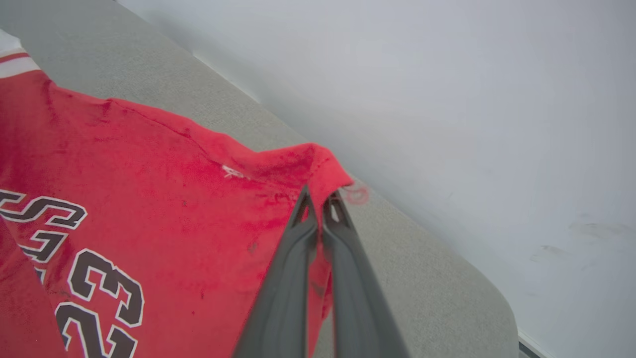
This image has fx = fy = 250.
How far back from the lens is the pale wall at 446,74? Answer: 361 mm
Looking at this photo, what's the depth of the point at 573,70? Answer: 277 mm
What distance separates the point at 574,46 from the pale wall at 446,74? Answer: 141 mm
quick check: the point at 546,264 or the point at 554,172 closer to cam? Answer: the point at 554,172
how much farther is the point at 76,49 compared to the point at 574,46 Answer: 125 mm
